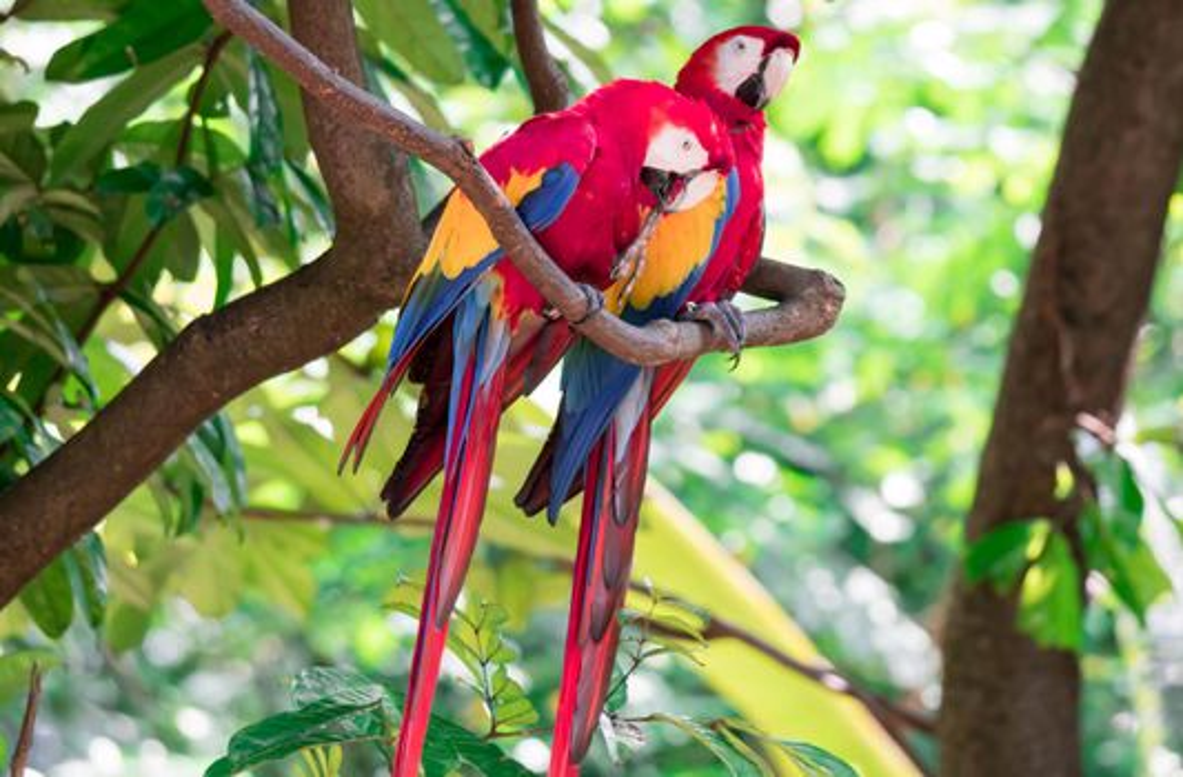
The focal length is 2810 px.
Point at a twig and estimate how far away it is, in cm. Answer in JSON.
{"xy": [156, 229], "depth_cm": 322.4}
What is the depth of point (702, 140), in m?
2.787
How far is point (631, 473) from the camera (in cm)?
288.3
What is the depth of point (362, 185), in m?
2.880
